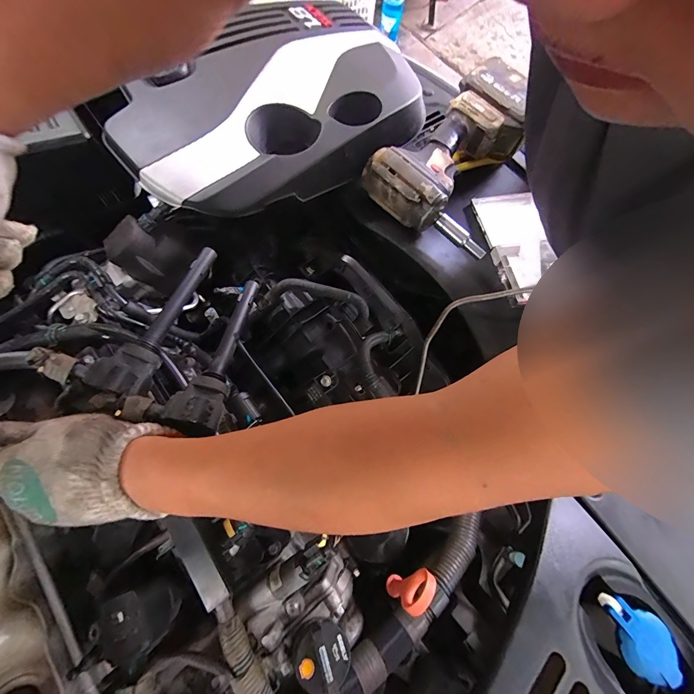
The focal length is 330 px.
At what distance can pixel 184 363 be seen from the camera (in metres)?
0.422

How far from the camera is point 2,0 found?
188 millimetres

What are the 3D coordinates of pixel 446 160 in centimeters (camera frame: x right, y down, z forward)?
(13.8, -25.9, 46.0)

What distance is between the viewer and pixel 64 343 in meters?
0.343

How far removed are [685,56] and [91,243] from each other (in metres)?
0.590

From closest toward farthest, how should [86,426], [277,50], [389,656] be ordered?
[86,426] < [389,656] < [277,50]

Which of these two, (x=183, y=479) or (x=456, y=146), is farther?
(x=456, y=146)

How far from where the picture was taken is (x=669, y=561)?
382 millimetres

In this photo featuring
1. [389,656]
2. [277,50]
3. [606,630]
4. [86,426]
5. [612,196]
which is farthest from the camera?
[277,50]

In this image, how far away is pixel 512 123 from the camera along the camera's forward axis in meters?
0.460

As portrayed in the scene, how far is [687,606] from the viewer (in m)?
0.352

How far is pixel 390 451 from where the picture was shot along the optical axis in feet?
0.622

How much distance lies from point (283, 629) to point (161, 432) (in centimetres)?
21.0

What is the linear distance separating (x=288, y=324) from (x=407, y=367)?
16.7 cm

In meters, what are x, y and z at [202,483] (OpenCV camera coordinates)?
(-0.099, 0.094, 0.228)

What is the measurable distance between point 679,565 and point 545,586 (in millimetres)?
206

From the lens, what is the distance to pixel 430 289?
1.741 ft

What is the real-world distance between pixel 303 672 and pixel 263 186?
481 mm

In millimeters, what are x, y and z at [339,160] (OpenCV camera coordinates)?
(-10, -243, 432)

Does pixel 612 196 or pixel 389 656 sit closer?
pixel 612 196

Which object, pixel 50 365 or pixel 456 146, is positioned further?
pixel 456 146

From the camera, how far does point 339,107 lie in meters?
0.449

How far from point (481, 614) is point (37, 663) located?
0.530 m
